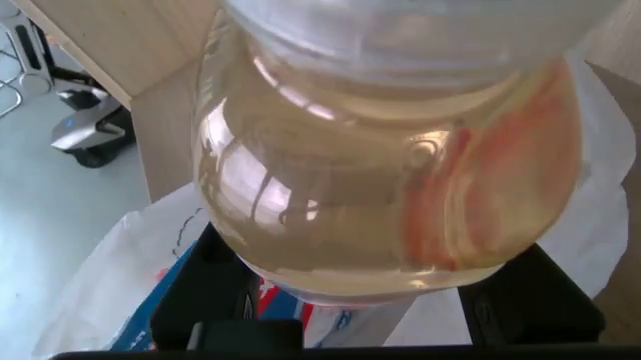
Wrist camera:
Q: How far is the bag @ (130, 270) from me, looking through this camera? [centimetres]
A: I'd estimate 23.0 centimetres.
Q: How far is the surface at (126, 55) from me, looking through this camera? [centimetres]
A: I'd estimate 49.1 centimetres.
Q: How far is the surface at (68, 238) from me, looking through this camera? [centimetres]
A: I'd estimate 144.1 centimetres.
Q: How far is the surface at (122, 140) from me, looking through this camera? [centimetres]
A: I'd estimate 164.0 centimetres.
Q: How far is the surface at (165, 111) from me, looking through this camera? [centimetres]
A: I'd estimate 49.1 centimetres.
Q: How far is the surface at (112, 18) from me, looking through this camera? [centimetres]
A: I'd estimate 45.1 centimetres.
